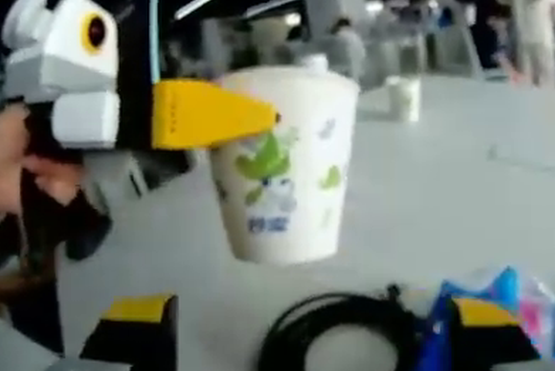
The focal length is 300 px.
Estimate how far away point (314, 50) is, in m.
3.083
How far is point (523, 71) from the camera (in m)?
1.871
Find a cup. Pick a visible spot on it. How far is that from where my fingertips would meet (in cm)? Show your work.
Where the fingertips would meet: at (330, 291), depth ≈ 12.8 cm
Cup: at (281, 176), depth ≈ 12.0 cm
Forward = object depth - fingertip depth = 12.0 - 12.8 = -0.8 cm
Right of the fingertips ≈ -2.1 cm
Down from the fingertips ≈ -5.2 cm
Distance = √(forward² + right² + down²) = √((-0.8)² + (-2.1)² + (-5.2)²) = 5.7 cm
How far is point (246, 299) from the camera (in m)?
0.251
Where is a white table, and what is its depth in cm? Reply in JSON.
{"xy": [550, 225], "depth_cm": 23.9}
